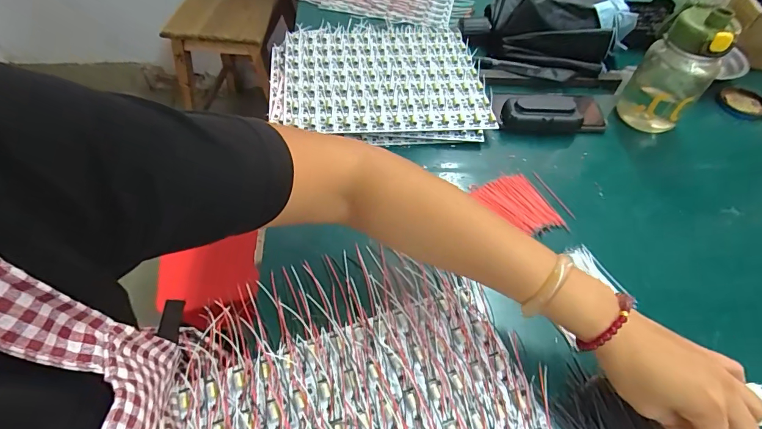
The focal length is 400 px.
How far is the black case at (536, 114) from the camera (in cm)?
56.8
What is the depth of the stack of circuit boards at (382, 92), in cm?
61.7
